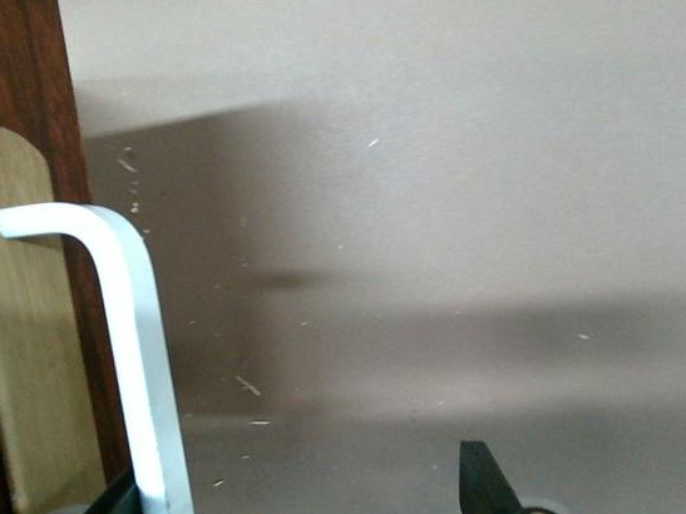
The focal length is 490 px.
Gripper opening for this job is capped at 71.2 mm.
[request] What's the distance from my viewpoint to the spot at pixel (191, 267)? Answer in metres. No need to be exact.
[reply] 0.28
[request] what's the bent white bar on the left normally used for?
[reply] It's a handle, gripped to pull or open something.
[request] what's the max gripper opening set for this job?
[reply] 71.2 mm
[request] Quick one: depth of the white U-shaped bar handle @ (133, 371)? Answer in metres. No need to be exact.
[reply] 0.11
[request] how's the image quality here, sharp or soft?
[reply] soft and a bit grainy
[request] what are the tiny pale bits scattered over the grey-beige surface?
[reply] small flecks of debris
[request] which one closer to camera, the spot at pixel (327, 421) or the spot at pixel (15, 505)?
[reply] spot at pixel (15, 505)
